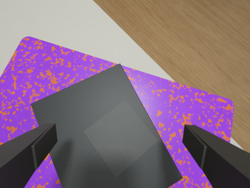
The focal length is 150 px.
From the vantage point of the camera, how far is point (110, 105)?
0.185 metres

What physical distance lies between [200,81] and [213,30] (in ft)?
1.529

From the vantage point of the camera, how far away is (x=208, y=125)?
252 mm

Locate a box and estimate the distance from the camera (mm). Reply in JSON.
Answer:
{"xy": [79, 150], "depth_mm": 171}

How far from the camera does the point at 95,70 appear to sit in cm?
26.6

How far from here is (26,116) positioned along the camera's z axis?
0.241 m

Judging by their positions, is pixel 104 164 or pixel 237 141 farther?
pixel 237 141

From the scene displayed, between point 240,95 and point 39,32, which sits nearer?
point 39,32

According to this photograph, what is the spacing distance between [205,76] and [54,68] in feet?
3.592

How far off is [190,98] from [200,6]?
1333 millimetres

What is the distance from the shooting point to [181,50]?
113.4 cm

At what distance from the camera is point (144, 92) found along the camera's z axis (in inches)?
10.26

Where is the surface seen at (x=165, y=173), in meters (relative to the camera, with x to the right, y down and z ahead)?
(0.046, 0.090, 0.169)

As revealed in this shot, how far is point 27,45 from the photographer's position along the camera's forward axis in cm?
27.2

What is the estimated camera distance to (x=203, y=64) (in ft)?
3.649

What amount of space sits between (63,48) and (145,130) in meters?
0.210

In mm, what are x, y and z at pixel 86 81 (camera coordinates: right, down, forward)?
(-49, -15, 191)
